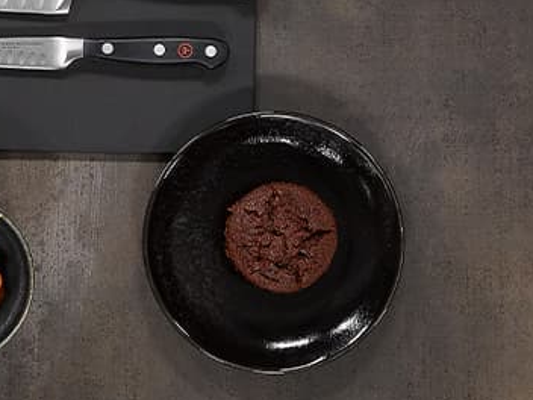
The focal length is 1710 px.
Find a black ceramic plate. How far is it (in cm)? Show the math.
Pixel: (214, 276)
Edges: (162, 173), (383, 312)
Size in pixels = √((383 − 162)² + (312 − 173)²) = 261 px
Physical size ≈ 16.4 cm
Depth = focal length × physical size / size in pixels = 1710 × 16.4 / 261 = 107.4 cm
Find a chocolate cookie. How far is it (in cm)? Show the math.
Pixel: (280, 237)
Edges: (229, 209), (330, 262)
Size in pixels = √((330 − 229)² + (262 − 209)²) = 114 px
Physical size ≈ 7.1 cm
Depth = focal length × physical size / size in pixels = 1710 × 7.1 / 114 = 106.5 cm
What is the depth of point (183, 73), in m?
1.085
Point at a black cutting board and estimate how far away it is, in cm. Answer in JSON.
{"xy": [96, 11], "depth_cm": 108.7}
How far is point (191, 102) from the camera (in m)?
1.089
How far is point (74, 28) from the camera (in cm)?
108.6
